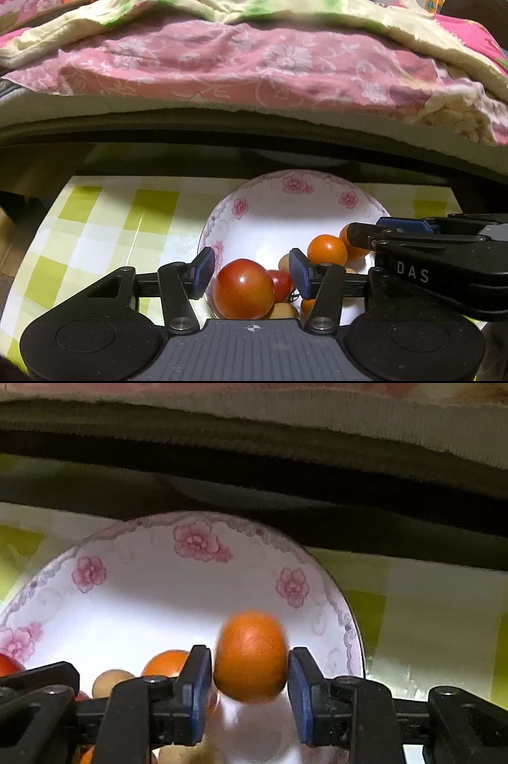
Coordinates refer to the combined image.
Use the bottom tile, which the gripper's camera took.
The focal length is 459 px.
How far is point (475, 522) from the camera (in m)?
0.178
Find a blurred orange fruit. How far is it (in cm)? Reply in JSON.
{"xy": [251, 656], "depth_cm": 13.2}
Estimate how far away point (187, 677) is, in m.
0.113
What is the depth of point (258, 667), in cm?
13.1
